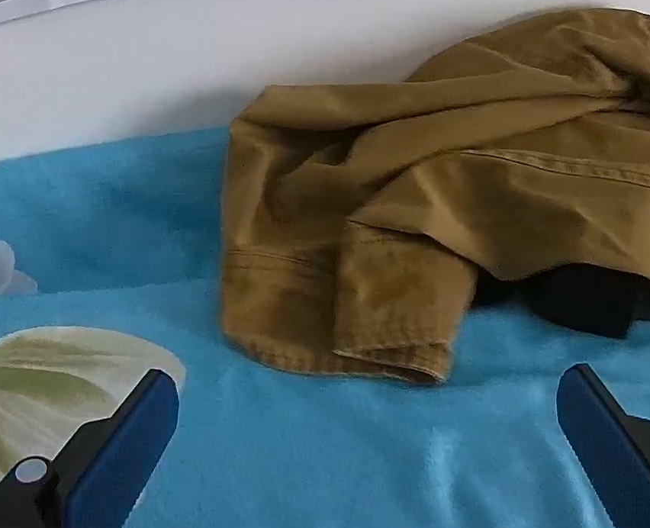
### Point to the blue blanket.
x=363, y=516

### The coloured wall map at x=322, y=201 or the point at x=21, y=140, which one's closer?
coloured wall map not visible

